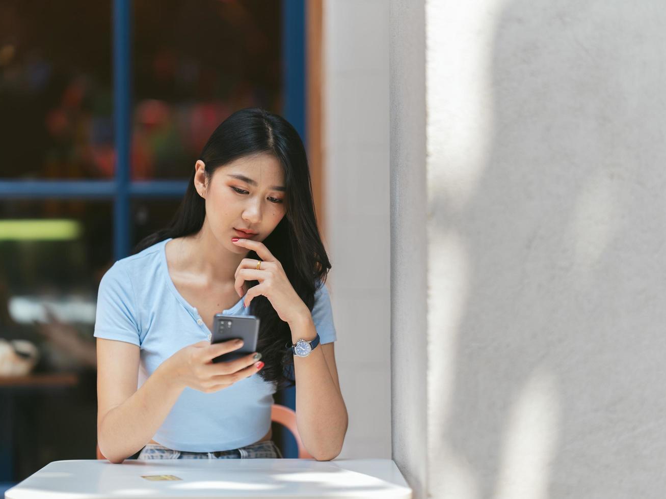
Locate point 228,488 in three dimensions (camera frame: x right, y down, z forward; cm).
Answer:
(-16, 36, 244)

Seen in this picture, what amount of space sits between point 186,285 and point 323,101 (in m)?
1.79

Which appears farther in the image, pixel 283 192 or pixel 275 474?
pixel 283 192

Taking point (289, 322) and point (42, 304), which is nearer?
point (289, 322)

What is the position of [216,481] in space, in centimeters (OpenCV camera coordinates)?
(-18, 36, 257)

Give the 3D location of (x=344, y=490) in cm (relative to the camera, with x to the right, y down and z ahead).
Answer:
(2, 36, 246)

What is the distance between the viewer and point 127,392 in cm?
341

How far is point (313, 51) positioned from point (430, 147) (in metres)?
3.32

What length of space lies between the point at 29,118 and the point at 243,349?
352 centimetres

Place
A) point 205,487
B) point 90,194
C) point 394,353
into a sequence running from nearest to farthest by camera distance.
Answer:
point 205,487 → point 394,353 → point 90,194

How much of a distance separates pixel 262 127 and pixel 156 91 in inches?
99.6

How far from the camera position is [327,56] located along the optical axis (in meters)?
5.43

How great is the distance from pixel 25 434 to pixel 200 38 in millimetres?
1608

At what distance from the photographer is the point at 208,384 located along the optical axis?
284 cm

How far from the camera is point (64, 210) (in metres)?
5.97

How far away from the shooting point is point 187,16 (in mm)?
6124

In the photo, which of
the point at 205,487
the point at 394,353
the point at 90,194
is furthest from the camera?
the point at 90,194

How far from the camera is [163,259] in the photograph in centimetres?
385

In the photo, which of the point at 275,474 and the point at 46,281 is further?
the point at 46,281

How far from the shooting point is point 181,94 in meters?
6.17

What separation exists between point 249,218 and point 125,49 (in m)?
2.57

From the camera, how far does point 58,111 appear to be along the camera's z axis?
20.0 feet

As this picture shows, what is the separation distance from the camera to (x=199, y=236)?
4.00 metres
